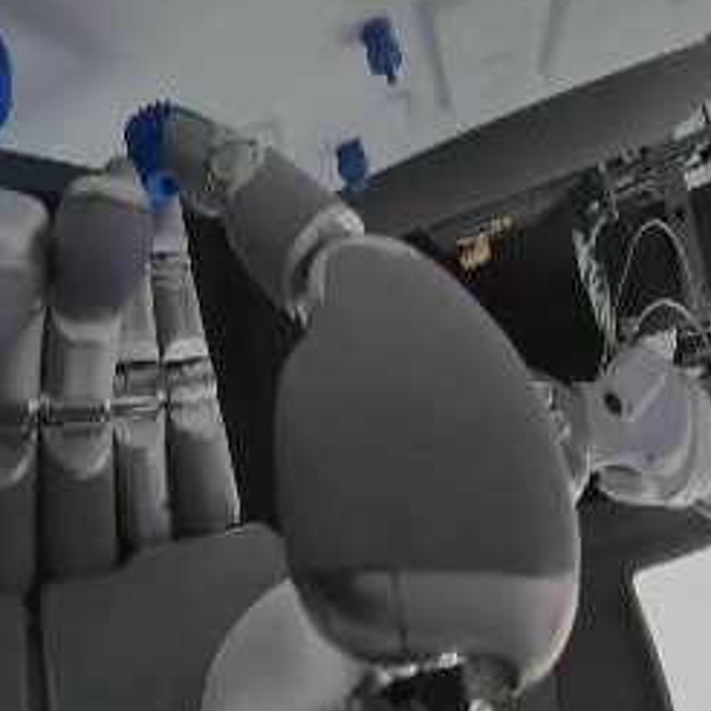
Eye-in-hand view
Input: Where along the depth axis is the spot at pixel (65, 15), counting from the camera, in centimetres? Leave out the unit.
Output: 7.2
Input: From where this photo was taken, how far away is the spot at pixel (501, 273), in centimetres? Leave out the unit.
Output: 254.8
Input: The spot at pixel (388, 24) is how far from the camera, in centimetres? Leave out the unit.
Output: 13.6
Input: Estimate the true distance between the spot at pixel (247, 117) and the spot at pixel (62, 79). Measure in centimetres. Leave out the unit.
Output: 9.2
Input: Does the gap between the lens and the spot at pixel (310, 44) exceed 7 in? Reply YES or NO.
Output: NO.
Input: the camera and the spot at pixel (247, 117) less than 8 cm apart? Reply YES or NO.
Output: NO.
